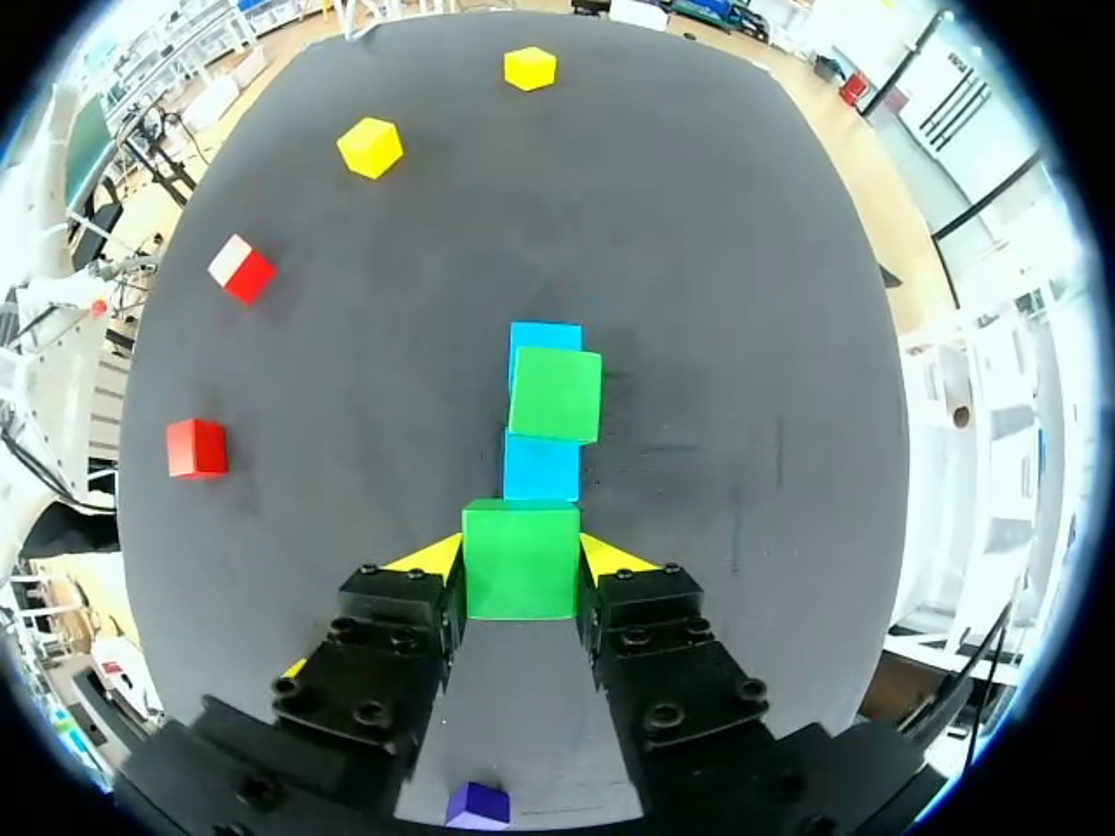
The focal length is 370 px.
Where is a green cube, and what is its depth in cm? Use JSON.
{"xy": [520, 544], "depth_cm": 8.7}
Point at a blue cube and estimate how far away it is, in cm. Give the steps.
Pixel: (540, 465)
Opposite edges: (505, 464), (579, 467)
Apparent size = sqrt((579 - 505)^2 + (467 - 464)^2) = 74 px
Physical size ≈ 3.0 cm
Depth = focal length * physical size / apparent size = 370 * 3.0 / 74 = 15.0 cm
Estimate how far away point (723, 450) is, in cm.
17.8
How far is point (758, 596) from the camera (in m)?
0.165
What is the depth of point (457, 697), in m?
0.149
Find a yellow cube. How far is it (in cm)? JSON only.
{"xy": [370, 147], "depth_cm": 17.8}
